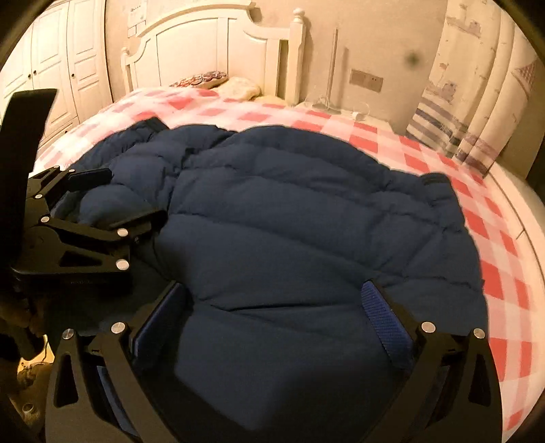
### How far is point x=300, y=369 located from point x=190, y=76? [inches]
60.8 in

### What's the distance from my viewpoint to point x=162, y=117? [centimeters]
39.0 cm

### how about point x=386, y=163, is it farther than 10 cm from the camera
Yes

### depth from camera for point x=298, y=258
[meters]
0.117 m

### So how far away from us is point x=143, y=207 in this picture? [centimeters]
13.2 cm

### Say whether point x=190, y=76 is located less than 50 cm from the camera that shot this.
No

